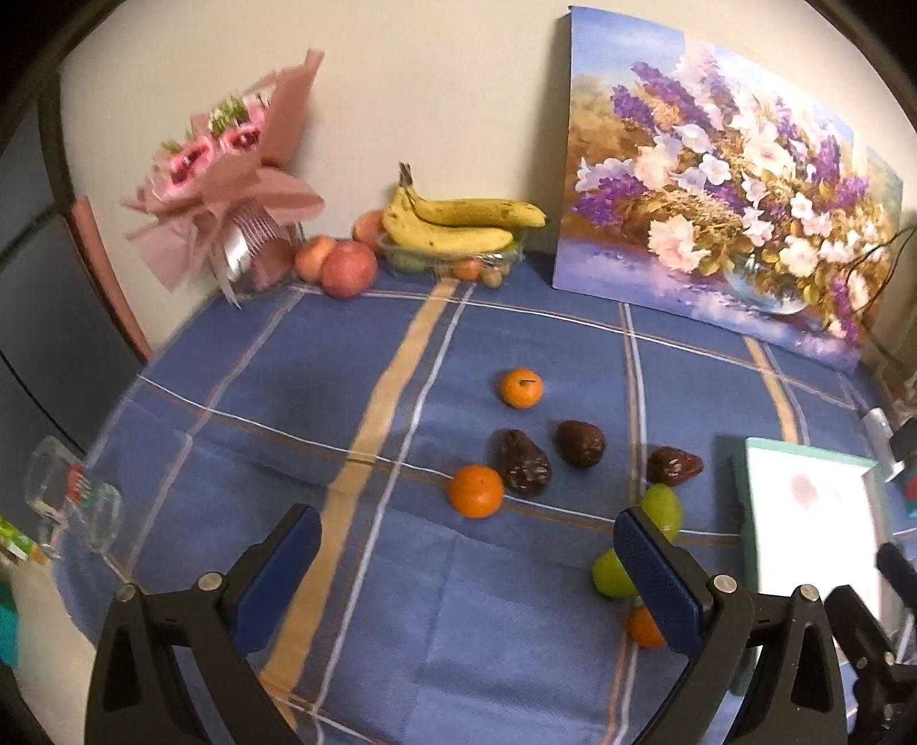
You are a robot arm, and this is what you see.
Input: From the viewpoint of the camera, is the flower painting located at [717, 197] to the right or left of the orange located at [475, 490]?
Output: right
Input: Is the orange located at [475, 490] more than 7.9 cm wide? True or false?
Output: false
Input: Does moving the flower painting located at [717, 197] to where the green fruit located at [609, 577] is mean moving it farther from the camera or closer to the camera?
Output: closer
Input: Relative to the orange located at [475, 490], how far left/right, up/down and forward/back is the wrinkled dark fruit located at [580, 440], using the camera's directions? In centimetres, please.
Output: 8.0 cm to the right, 2.9 cm up and 2.5 cm forward
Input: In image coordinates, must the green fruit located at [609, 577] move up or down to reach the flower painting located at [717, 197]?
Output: up
